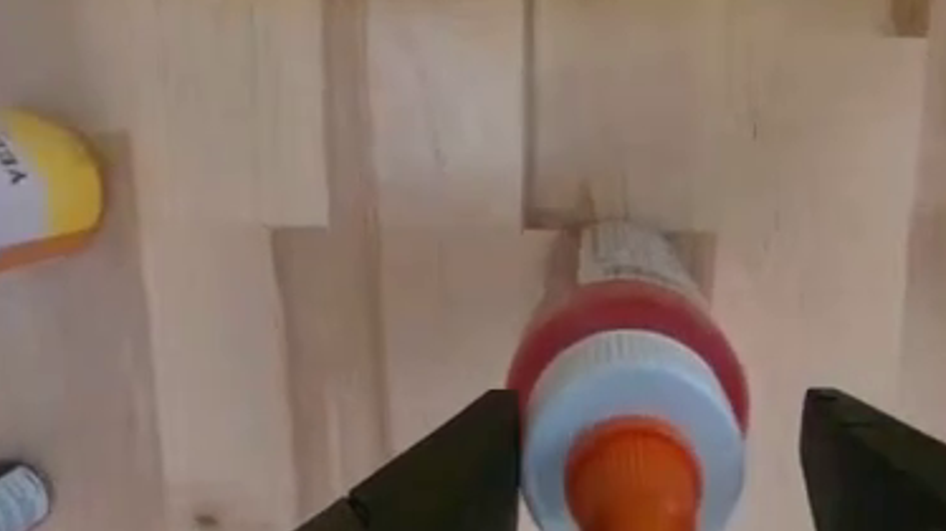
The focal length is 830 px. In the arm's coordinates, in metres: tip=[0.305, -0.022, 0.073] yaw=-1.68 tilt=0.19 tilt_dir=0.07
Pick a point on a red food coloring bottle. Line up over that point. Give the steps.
Red food coloring bottle: at (626, 410)
Where the gripper would land: (677, 434)
Error right in the picture ≈ -0.007 m
Error up in the picture ≈ 0.007 m
Picture right, in the arm's axes = (cos(yaw), sin(yaw)) = (cos(-1.68), sin(-1.68)) = (-0.109, -0.994)
Picture up, in the arm's axes = (-sin(yaw), cos(yaw)) = (0.994, -0.109)
Move = error right · picture right + error up · picture up = -0.007 · (-0.109, -0.994) + 0.007 · (0.994, -0.109) = (0.008, 0.006) m
New position = tip + move = (0.305, -0.022) + (0.008, 0.006) = (0.313, -0.016) m
Length of the move = √(0.008² + 0.006²) = 0.010 m
Lined up to begin with (within 0.02 m)? 0.010 < 0.02, so yes
